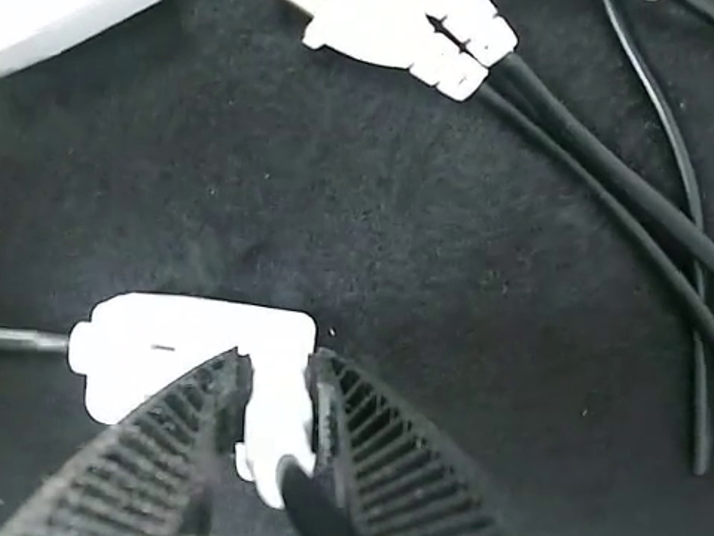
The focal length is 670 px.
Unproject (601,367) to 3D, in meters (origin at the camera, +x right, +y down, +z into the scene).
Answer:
(0.057, 0.023, 0.164)

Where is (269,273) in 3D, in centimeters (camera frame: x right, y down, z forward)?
(-2.1, 0.1, 16.1)

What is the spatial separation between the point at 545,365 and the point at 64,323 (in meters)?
0.117

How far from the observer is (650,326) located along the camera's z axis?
0.162 metres

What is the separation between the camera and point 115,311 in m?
0.156

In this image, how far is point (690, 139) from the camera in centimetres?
15.5

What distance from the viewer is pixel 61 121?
15.5 cm

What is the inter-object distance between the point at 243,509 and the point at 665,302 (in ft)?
0.372

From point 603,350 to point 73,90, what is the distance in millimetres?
138

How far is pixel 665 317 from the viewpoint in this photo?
0.531 ft

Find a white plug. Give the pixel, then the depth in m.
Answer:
(280, 425), 0.118 m

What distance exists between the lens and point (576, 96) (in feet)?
0.505

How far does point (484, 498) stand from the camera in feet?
0.299

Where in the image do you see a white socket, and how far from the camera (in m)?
[159, 352], 0.148 m

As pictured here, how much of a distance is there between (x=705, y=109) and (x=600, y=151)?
0.024 metres

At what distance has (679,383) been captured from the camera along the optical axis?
16.4 centimetres
